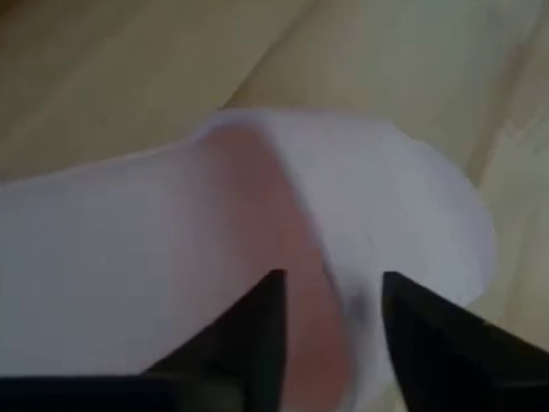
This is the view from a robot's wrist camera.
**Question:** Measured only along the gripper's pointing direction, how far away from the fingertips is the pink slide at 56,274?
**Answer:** 1.8 centimetres

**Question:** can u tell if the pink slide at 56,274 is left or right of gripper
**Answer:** Left

